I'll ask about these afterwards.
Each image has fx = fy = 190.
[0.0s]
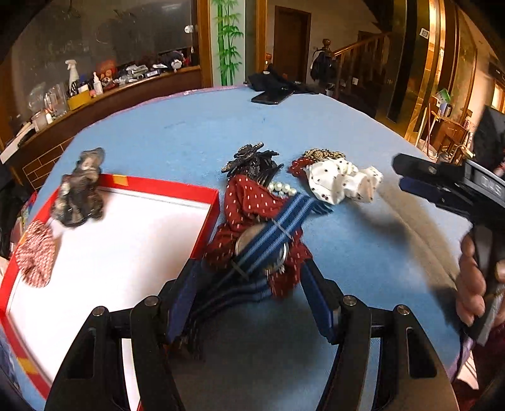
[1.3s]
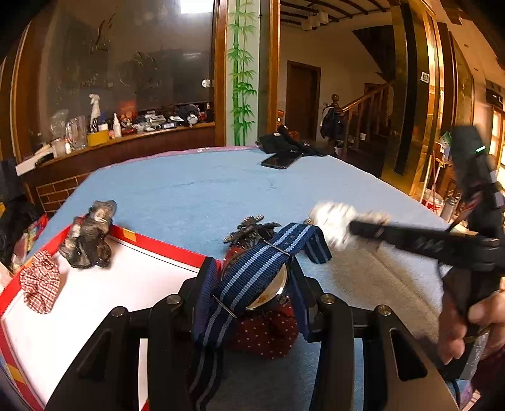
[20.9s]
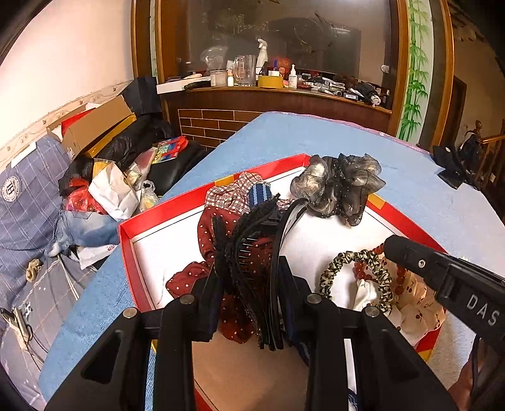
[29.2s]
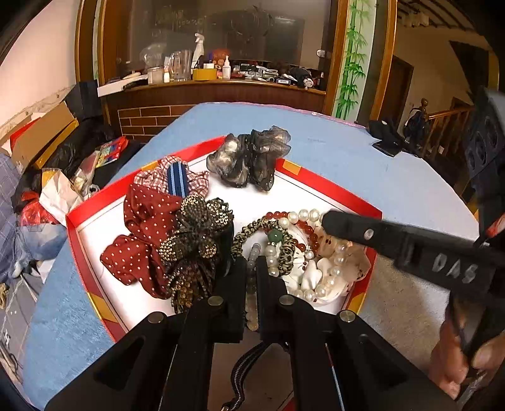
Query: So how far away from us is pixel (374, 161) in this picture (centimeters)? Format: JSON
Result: {"estimate_cm": 39.0}
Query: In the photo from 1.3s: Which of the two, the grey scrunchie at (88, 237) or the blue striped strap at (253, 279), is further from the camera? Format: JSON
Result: {"estimate": "grey scrunchie"}
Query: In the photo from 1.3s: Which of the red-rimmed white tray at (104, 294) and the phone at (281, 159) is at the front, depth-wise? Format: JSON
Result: {"estimate": "red-rimmed white tray"}
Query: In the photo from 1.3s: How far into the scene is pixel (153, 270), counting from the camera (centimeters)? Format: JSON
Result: {"estimate_cm": 20.2}
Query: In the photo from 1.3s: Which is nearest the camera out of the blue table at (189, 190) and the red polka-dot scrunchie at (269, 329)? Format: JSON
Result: {"estimate": "red polka-dot scrunchie"}
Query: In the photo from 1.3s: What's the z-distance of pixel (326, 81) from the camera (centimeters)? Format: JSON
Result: {"estimate_cm": 382.0}
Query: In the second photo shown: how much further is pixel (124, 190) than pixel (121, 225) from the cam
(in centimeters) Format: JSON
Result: {"estimate_cm": 11.5}
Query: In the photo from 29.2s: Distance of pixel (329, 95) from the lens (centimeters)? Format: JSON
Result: {"estimate_cm": 71.3}
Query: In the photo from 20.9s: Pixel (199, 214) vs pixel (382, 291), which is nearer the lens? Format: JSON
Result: {"estimate": "pixel (382, 291)"}
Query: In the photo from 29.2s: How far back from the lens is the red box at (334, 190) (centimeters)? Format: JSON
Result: {"estimate_cm": 23.4}
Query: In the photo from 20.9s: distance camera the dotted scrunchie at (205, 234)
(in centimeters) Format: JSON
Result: {"estimate_cm": 14.2}
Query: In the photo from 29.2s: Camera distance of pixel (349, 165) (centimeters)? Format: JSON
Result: {"estimate_cm": 34.8}
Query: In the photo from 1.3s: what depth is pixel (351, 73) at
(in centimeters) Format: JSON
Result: {"estimate_cm": 364.8}
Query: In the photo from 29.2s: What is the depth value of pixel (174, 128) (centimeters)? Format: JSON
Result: {"estimate_cm": 41.7}
